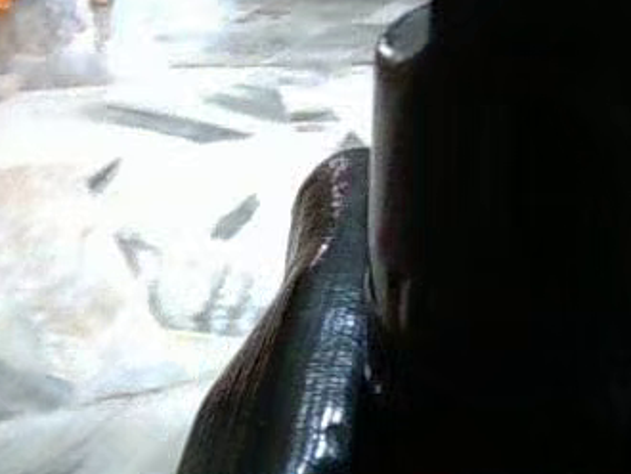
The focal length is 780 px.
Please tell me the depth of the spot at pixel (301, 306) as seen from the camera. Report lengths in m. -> 0.067
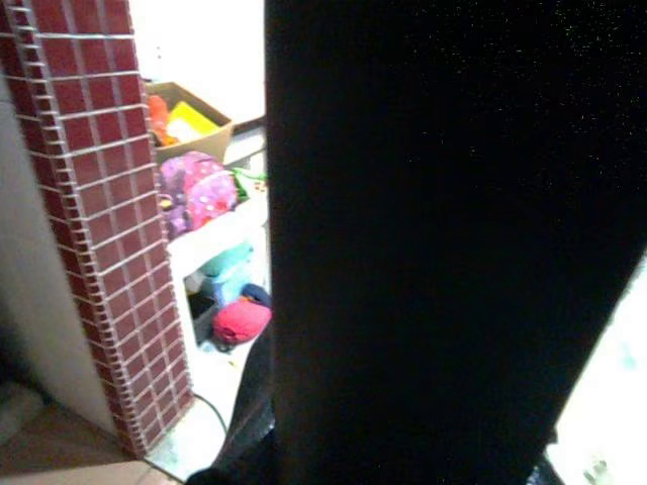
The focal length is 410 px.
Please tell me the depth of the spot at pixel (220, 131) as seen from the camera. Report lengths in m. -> 1.099
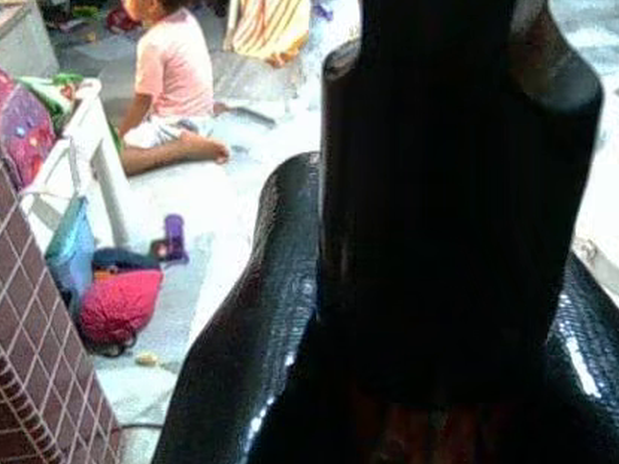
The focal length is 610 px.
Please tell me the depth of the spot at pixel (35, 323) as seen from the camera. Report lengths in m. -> 0.738
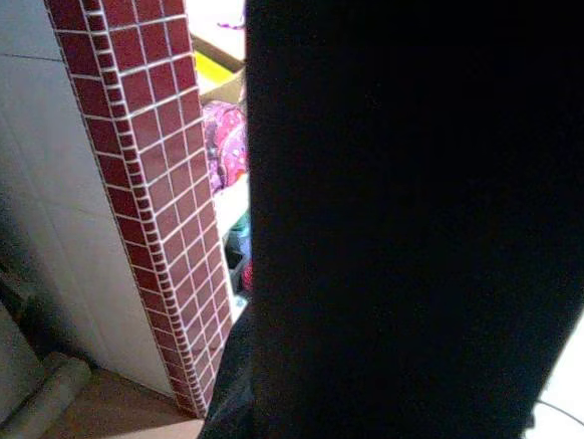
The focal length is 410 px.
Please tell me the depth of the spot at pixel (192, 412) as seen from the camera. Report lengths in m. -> 0.866
